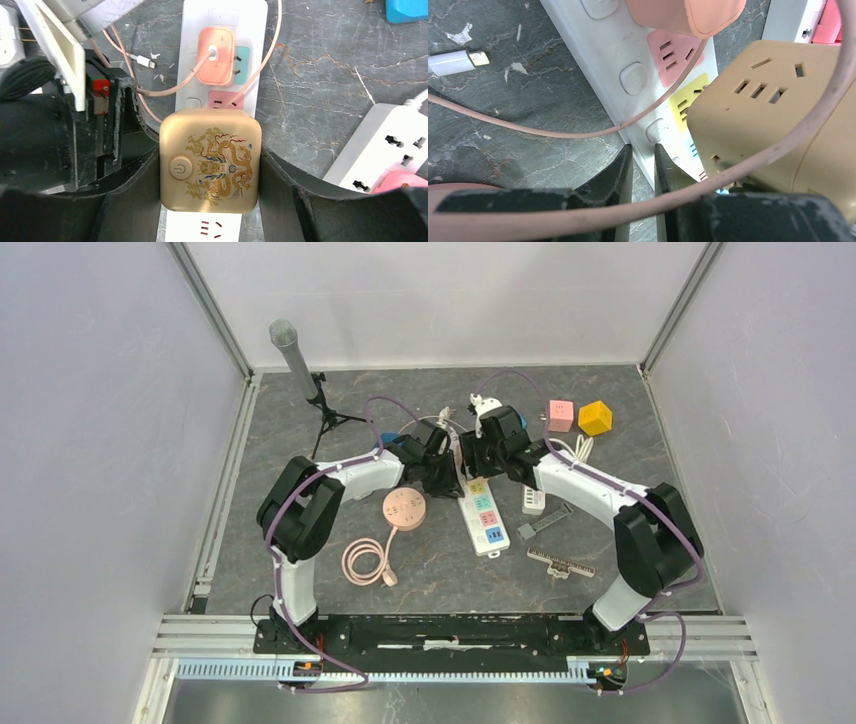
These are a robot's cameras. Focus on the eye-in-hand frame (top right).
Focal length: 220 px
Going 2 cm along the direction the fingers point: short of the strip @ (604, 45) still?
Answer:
No.
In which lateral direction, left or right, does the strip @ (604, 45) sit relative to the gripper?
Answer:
Left.
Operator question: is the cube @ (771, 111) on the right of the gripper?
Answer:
Yes.
